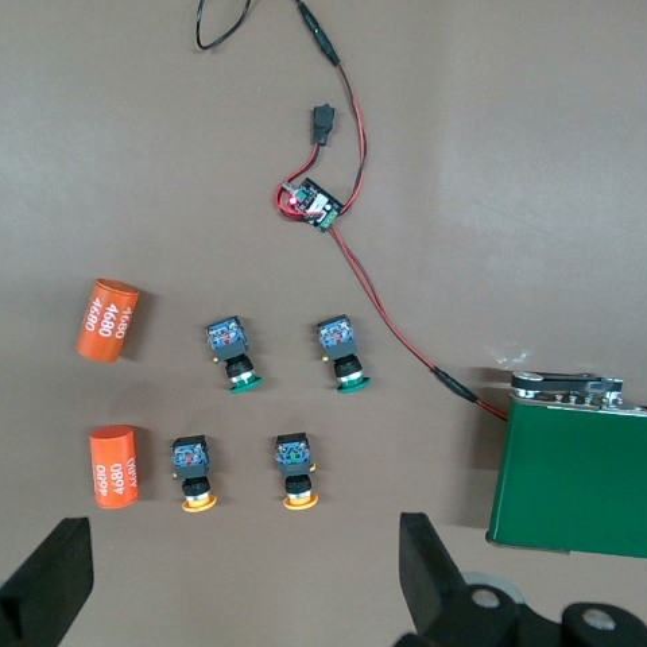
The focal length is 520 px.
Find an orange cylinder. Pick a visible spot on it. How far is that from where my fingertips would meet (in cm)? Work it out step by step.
Where the fingertips would meet: pixel (249, 526), depth ≈ 16.4 cm
Orange cylinder: pixel (111, 306), depth ≈ 53.2 cm
Ahead = object depth - fingertip depth = 53.2 - 16.4 = 36.8 cm
Right of the fingertips ≈ -16.4 cm
Down from the fingertips ≈ -8.5 cm
Distance = √(ahead² + right² + down²) = √(36.8² + (-16.4)² + (-8.5)²) = 41.2 cm
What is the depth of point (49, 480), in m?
0.610
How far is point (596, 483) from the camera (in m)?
0.515
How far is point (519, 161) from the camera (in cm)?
53.5
